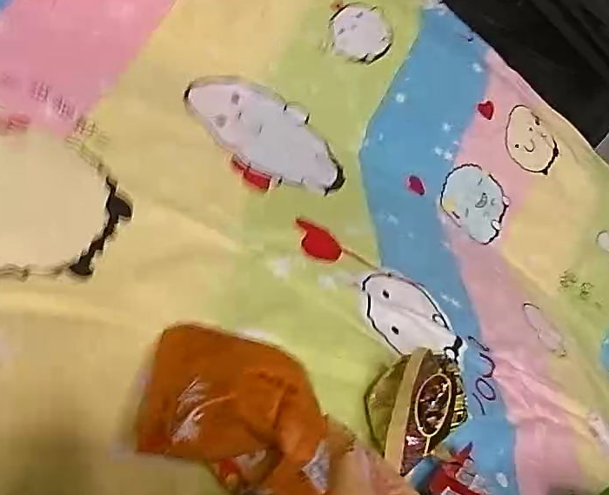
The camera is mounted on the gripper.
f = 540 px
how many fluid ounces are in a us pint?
16 fluid ounces
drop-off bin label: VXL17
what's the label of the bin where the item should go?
the item should go in the bin labelled VXL17.
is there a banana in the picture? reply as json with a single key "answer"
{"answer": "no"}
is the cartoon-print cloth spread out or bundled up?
the cloth is spread out.
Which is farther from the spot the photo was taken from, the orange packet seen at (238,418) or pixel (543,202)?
pixel (543,202)
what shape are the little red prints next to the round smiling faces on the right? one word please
hearts
